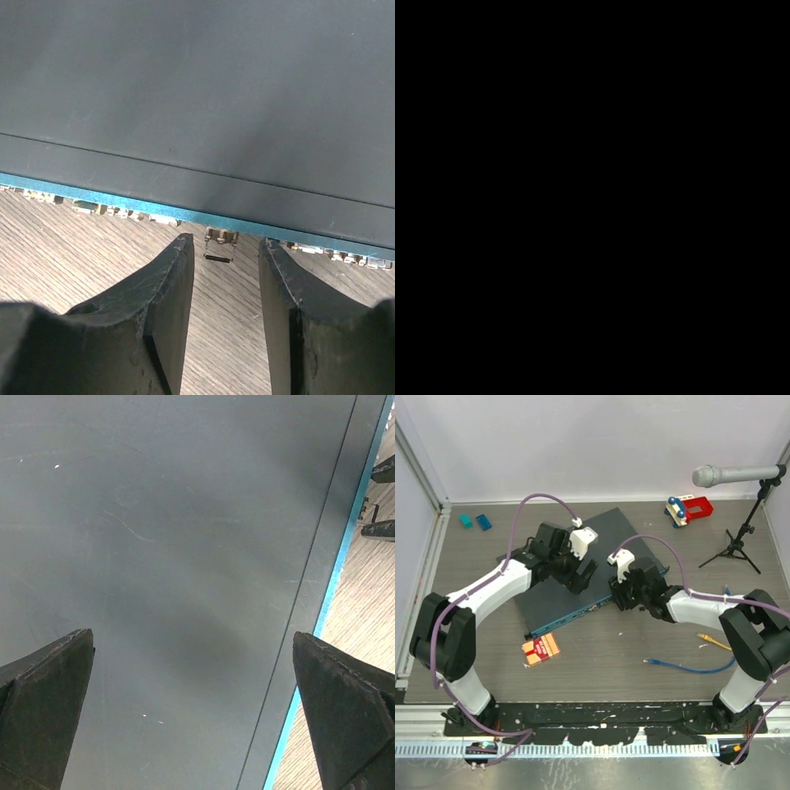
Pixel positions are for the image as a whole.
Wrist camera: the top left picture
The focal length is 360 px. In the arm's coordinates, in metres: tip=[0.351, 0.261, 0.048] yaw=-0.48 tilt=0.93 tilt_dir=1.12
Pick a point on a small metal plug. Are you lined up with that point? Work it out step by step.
Small metal plug: at (221, 239)
Spot straight below the gripper: (225, 244)
Gap right in the picture ≈ -0.002 m
Gap up in the picture ≈ 0.001 m
Picture right, in the arm's axes = (cos(yaw), sin(yaw)) = (cos(-0.48), sin(-0.48)) = (0.887, -0.462)
Picture up, in the arm's axes = (-sin(yaw), cos(yaw)) = (0.462, 0.887)
Move = gap right × picture right + gap up × picture up = -0.002 × (0.887, -0.462) + 0.001 × (0.462, 0.887) = (-0.001, 0.002) m
New position = tip + move = (0.351, 0.261) + (-0.001, 0.002) = (0.350, 0.263) m
Length of the move = √((-0.001)² + 0.002²) = 0.002 m
Lined up (within 0.02 m)? 0.002 < 0.02, so yes
